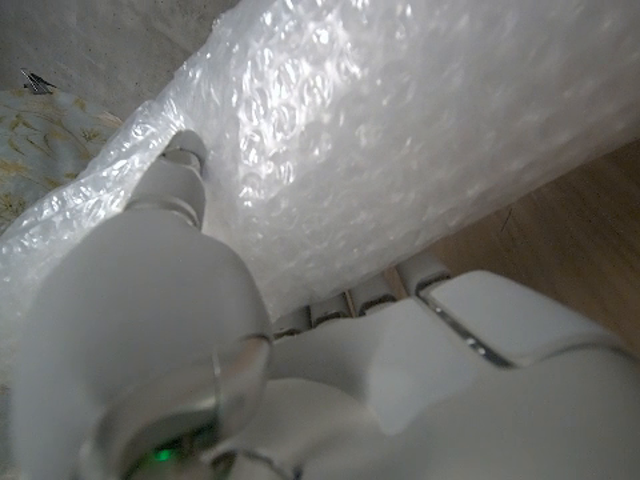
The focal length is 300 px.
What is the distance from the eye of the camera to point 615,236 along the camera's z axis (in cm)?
17.9

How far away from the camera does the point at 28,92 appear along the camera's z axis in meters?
0.708

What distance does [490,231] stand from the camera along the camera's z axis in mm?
267

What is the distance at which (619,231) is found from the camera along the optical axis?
17.9 centimetres

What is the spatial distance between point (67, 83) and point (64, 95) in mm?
244

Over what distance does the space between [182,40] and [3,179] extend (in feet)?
1.841

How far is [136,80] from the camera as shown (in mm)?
892

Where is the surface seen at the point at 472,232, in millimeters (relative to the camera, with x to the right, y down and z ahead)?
(138, -6, 287)

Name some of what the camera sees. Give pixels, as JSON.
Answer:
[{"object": "wrap", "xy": [407, 134]}]

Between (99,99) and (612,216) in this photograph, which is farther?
(99,99)

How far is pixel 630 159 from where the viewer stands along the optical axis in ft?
0.643

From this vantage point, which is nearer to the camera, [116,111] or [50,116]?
[50,116]

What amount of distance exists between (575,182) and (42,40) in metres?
1.390

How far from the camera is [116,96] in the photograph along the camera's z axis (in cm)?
92.9

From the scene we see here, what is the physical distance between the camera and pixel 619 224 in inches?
7.11

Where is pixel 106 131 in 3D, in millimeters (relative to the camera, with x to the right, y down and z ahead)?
(-587, -273, 765)

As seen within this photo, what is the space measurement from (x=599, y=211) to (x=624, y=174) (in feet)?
0.077

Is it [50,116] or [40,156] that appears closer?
[40,156]
